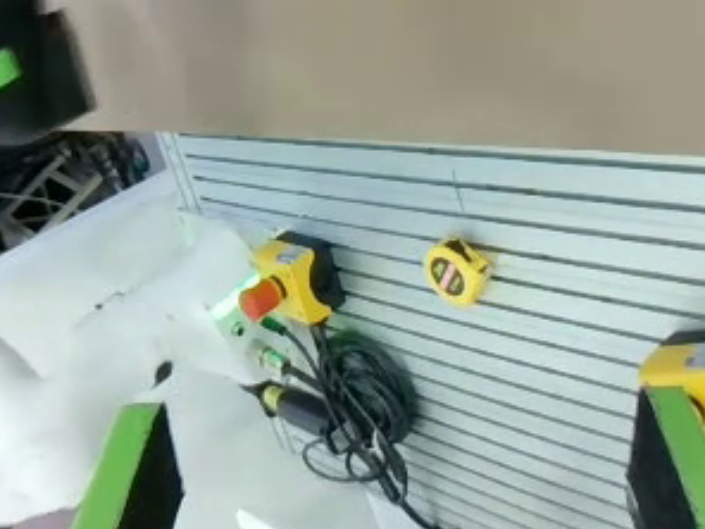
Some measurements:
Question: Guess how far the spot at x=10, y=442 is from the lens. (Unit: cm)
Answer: 85.0 centimetres

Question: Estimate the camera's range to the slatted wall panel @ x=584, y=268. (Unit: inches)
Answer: 26.5 inches

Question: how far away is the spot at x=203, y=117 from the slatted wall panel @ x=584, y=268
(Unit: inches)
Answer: 13.2 inches

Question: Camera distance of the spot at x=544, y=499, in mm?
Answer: 884 millimetres

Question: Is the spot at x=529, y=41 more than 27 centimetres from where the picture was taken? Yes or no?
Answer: yes

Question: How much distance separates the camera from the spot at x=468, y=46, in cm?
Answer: 45.7 centimetres

